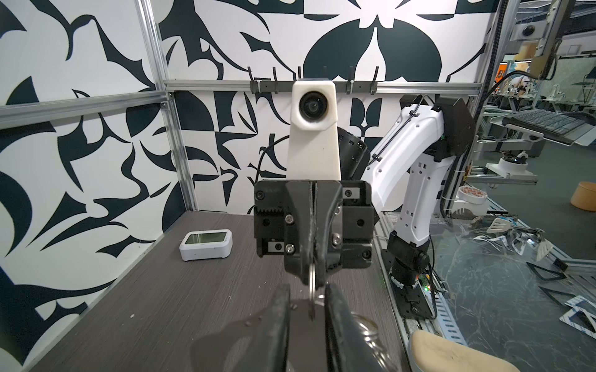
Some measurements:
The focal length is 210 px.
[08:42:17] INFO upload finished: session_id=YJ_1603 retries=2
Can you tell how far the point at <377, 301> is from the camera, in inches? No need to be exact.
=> 20 inches.
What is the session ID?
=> The session ID is YJ_1603.
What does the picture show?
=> A robot workspace with a dark tabletop, a black gripper in the middle, a white robot arm to the right and boldly patterned panels behind.
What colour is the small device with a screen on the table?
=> White, with a dark screen
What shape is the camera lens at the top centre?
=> Round
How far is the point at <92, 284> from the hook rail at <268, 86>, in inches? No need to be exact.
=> 27 inches.
